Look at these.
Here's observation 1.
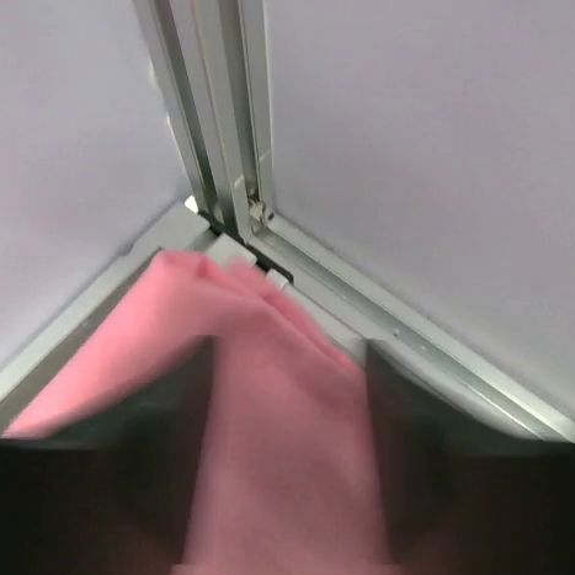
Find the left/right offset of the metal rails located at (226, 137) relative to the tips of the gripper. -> Something like 26mm to the left.
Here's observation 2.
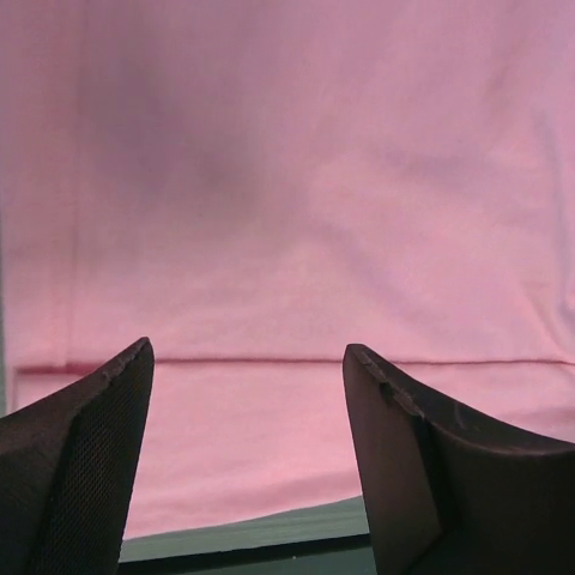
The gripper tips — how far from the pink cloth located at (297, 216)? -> The pink cloth located at (297, 216) is 65mm away.
